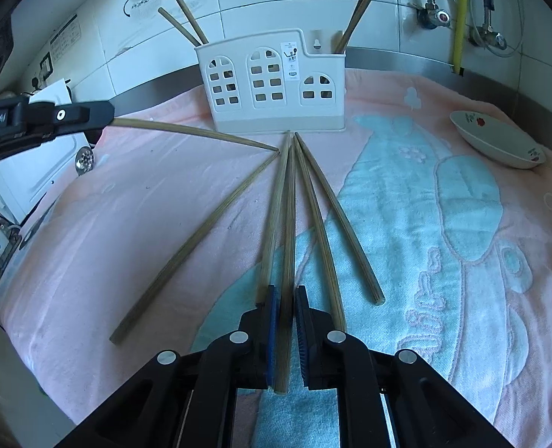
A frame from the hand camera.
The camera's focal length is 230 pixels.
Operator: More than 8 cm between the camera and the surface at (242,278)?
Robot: Yes
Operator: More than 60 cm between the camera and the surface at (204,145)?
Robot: No
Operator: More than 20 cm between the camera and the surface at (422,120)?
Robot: Yes
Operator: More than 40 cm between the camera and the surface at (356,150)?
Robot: No
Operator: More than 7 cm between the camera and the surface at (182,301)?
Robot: Yes
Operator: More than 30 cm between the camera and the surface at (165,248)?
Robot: No
